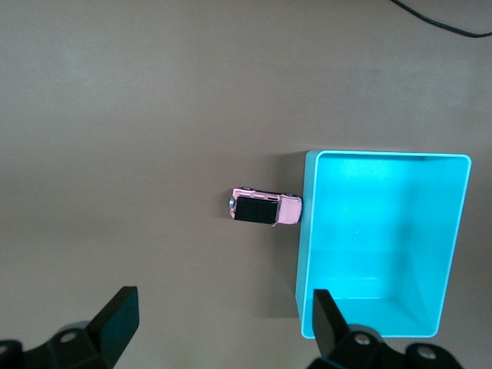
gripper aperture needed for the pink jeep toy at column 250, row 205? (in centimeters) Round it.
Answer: 5
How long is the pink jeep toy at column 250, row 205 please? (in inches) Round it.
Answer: 5
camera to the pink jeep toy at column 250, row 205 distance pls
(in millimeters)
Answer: 509
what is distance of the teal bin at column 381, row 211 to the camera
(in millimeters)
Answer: 568
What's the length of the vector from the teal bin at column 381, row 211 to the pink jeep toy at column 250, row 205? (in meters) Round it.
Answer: 0.26
